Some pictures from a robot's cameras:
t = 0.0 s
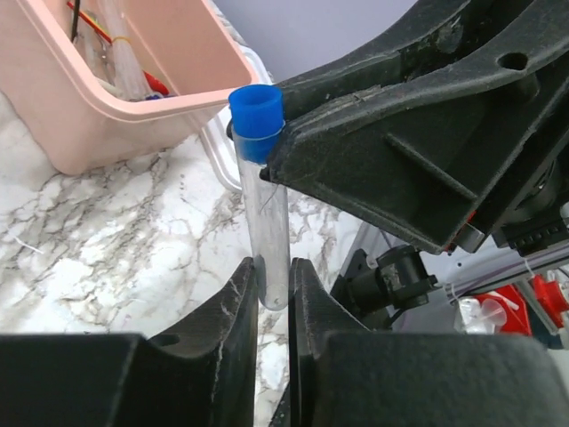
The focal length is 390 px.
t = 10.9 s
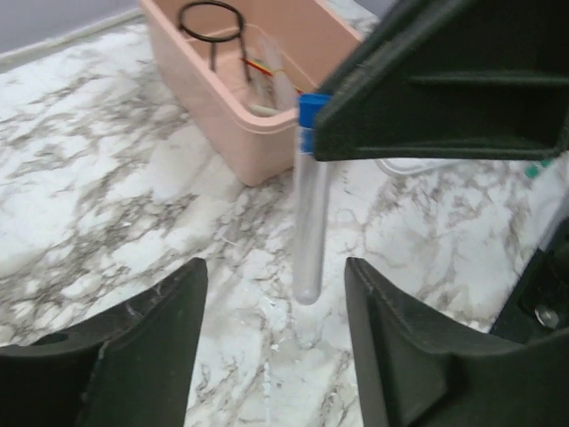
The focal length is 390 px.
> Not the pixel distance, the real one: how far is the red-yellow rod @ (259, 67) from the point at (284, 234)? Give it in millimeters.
My estimate is 265 millimeters.
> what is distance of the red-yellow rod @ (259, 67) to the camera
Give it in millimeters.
Roughly 576 millimeters from the viewpoint.
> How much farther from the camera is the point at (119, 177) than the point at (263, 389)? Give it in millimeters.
Looks like 100 millimeters.
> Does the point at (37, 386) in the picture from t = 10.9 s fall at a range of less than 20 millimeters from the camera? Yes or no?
No
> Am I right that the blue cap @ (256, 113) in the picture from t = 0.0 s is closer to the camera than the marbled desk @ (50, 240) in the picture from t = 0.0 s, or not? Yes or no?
Yes
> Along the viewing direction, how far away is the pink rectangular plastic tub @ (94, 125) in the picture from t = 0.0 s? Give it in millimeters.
I'd estimate 314 millimeters.
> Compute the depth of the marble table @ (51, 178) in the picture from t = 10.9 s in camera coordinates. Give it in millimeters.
470 millimeters, roughly.
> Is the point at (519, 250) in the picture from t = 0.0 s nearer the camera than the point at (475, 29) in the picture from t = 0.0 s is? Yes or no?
No
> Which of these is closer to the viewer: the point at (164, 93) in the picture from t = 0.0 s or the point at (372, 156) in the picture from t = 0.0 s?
The point at (372, 156) in the picture from t = 0.0 s sits closer.
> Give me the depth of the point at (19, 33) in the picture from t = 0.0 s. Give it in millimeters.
Approximately 314 millimeters.
